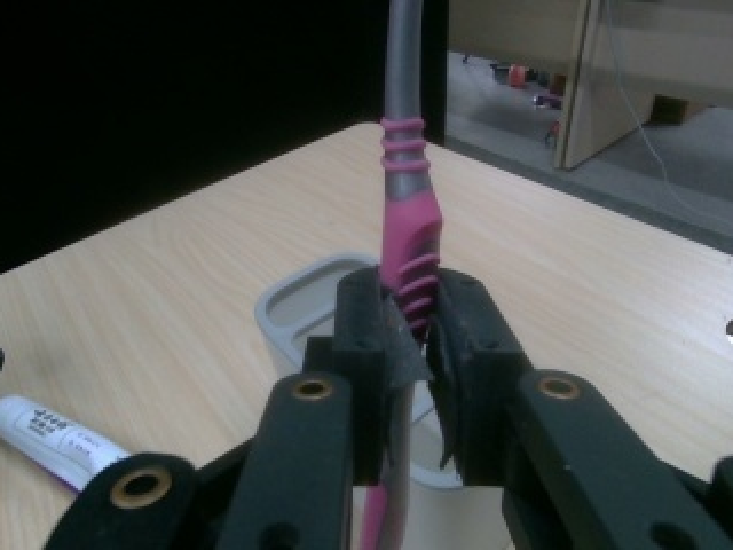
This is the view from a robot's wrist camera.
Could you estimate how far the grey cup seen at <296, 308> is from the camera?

It's about 27.5cm away.

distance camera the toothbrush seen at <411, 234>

The toothbrush seen at <411, 234> sits about 9.1cm away.

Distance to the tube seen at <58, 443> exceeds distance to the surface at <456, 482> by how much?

By about 13.1cm.

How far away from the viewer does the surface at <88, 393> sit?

About 37.5cm.

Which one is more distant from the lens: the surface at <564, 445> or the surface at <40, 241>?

Farther: the surface at <40, 241>

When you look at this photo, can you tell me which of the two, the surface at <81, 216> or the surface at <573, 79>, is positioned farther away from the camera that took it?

the surface at <573, 79>

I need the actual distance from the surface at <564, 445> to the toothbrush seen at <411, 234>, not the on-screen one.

Somewhere around 4.5cm.

